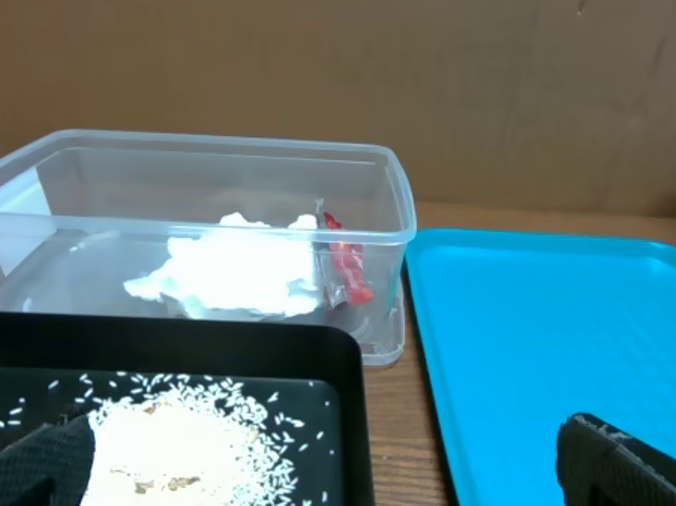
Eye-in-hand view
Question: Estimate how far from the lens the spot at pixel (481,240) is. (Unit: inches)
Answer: Approximately 20.1in

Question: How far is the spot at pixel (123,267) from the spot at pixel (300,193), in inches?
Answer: Approximately 7.6in

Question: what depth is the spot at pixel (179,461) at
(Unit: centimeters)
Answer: Approximately 26.6cm

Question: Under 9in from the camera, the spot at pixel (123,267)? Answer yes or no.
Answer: No

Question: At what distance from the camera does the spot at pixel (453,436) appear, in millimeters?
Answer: Approximately 289mm

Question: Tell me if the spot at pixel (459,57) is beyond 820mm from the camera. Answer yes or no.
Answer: No

